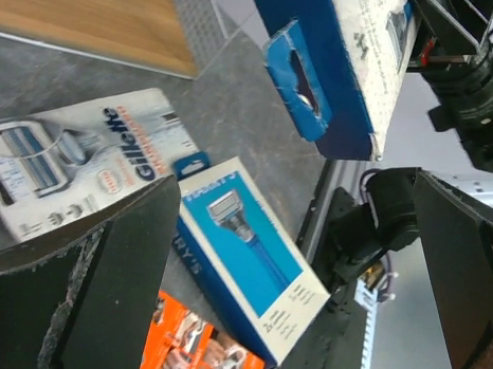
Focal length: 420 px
For the quickest grab of the Gillette blister pack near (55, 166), should the gripper parked at the right or left edge of the picture be used?
left
To get farther from the Gillette blister pack, which way should the gripper slide sideways in the camera's view, right or left?
right
